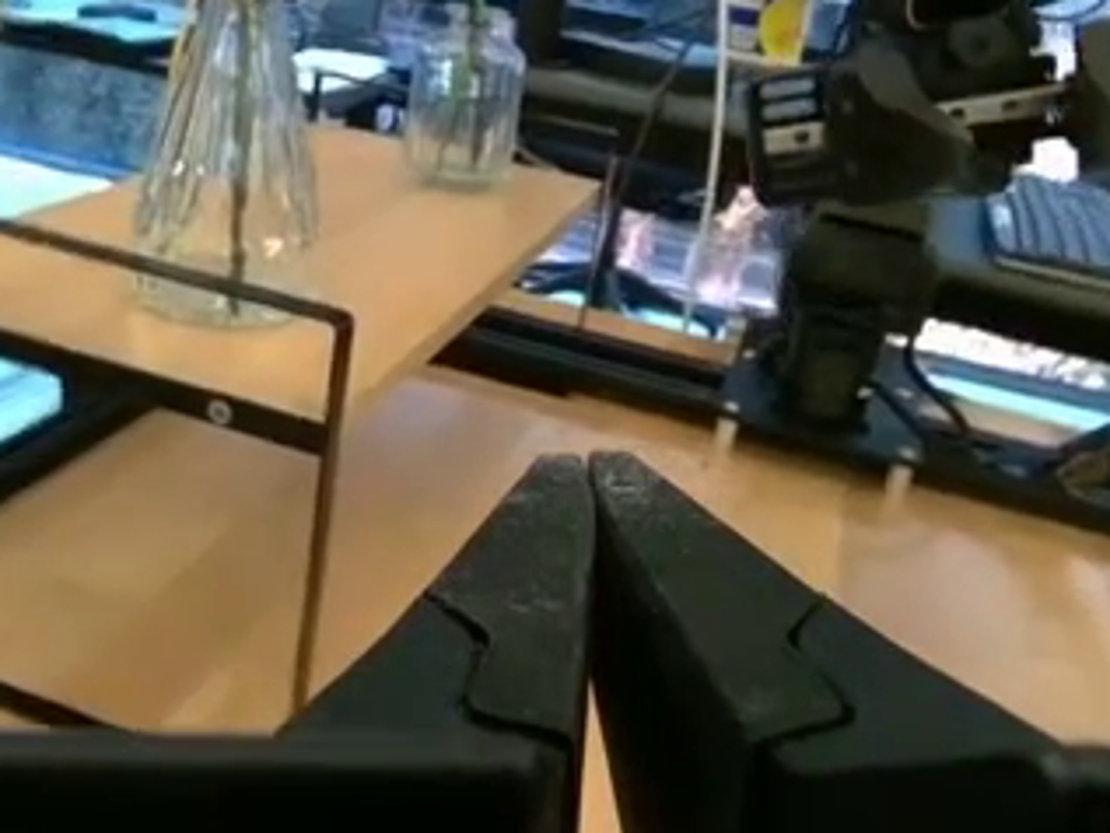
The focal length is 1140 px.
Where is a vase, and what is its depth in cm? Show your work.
Position in the image: (467, 78)
Endpoints: (412, 91), (519, 104)
Size in pixels = √((519 - 412)² + (104 - 91)²) = 108 px
Real size ≈ 6.1 cm
Depth = focal length · real size / size in pixels = 1140 · 6.1 / 108 = 64.4 cm
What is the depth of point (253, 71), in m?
0.378
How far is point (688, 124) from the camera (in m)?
1.085
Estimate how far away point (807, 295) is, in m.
0.708
